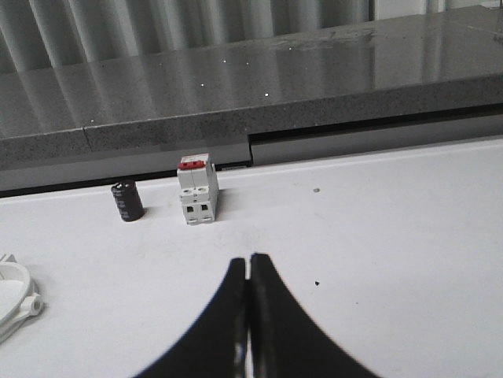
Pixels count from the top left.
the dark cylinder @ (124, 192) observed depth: 48.2 centimeters
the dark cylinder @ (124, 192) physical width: 2.8 centimeters
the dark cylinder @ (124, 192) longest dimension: 5.3 centimeters
